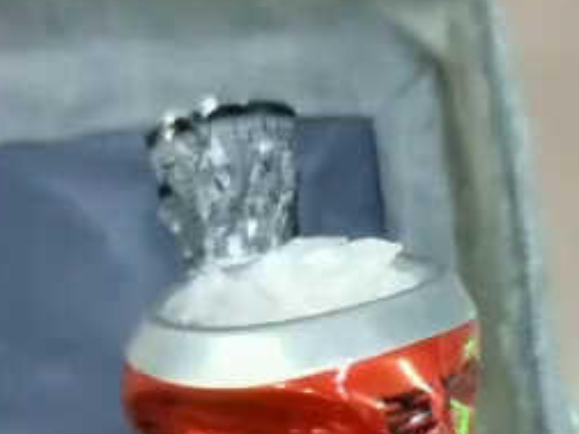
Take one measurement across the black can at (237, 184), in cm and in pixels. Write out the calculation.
Physical span ≈ 4.8 cm
Edges: (159, 184), (297, 184)
Span in pixels = 297 − 159 = 138 px
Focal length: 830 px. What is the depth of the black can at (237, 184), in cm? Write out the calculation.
Depth = focal length × physical span ÷ span in pixels = 830 × 4.8 ÷ 138 = 28.9 cm
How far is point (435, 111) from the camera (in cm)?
31.7
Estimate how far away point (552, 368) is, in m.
0.246
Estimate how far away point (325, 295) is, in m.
0.110
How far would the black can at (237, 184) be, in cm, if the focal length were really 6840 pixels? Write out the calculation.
Depth = focal length × physical span ÷ span in pixels = 6840 × 4.8 ÷ 138 = 237.9 cm
